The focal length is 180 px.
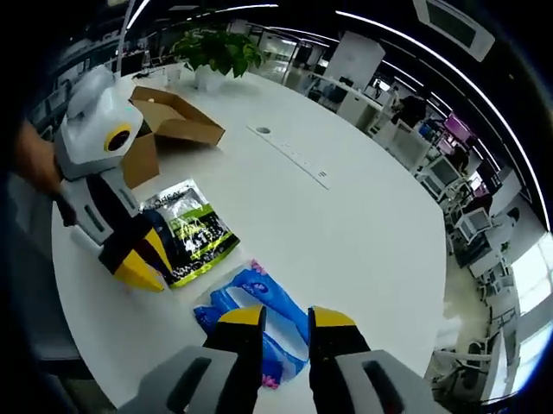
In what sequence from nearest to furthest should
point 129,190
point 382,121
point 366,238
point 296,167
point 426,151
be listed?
point 129,190 < point 366,238 < point 296,167 < point 426,151 < point 382,121

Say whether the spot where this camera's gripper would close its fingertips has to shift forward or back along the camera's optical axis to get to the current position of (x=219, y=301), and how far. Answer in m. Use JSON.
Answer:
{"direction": "forward", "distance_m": 0.030}

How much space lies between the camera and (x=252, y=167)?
0.363 m

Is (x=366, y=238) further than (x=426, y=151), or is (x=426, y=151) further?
(x=426, y=151)

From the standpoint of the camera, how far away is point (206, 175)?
312 millimetres

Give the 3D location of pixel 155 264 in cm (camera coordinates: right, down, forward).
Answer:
(-12.9, 4.3, 14.6)

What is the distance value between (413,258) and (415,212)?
22.4cm

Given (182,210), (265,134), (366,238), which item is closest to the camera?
(182,210)

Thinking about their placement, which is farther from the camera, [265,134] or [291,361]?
[265,134]

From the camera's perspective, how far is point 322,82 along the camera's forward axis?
136.52 inches

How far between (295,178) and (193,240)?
0.804 feet

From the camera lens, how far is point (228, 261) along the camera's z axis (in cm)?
23.8

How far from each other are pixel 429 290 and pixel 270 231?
0.419 metres

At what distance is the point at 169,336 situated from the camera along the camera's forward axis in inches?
6.03

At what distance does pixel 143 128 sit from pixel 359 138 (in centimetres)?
80.8

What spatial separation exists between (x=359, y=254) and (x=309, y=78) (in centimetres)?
496.8

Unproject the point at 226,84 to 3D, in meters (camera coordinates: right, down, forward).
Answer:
(-0.294, -0.700, 0.696)

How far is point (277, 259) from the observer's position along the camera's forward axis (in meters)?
0.264

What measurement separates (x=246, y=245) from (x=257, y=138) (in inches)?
12.10

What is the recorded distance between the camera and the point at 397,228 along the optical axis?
414 mm

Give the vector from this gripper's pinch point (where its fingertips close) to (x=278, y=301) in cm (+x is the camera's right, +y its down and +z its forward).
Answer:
(-1.8, 2.6, 4.5)

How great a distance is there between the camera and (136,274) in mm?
106

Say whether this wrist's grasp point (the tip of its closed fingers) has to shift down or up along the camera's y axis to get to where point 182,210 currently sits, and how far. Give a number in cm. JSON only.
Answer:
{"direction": "up", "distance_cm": 7.2}

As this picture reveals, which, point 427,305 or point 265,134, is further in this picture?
point 265,134

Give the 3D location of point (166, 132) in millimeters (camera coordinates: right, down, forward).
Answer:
(-194, -147, 226)

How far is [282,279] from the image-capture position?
24.9cm

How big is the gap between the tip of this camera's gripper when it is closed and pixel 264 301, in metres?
0.057
